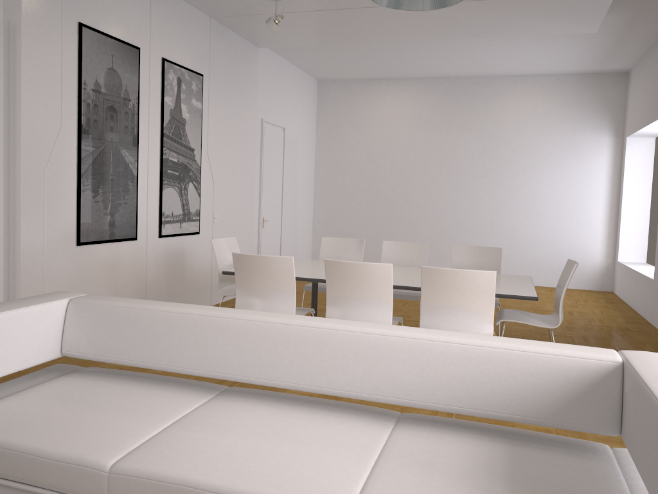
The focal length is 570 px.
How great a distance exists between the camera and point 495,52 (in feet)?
26.7

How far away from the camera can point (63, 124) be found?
442 centimetres

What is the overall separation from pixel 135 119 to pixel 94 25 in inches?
34.3

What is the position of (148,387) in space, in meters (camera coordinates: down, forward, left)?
(0.64, 2.38, 0.75)

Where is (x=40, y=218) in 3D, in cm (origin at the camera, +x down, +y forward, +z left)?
(-12, 426, 215)

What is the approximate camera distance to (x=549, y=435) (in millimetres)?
2054

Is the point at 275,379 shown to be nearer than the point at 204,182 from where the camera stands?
Yes

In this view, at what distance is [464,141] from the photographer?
9804 mm

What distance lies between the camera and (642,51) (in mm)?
7809

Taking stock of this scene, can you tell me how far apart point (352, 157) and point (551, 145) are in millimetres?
3399

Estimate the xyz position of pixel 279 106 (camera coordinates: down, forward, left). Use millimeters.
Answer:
(-2003, 8885, 777)

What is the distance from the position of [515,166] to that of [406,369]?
819 centimetres

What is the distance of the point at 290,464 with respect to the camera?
174 centimetres

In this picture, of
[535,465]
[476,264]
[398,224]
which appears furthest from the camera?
[398,224]

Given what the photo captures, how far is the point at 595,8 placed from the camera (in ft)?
18.6

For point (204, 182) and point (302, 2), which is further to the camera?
point (204, 182)

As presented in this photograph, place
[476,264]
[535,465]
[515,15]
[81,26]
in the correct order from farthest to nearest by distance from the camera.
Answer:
[515,15]
[476,264]
[81,26]
[535,465]

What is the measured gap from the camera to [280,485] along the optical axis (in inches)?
63.7

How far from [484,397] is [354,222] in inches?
335

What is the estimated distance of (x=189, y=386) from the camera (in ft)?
7.92

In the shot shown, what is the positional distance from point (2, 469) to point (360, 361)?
124cm

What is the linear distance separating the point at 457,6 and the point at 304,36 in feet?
6.76

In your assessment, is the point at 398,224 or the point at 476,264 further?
the point at 398,224
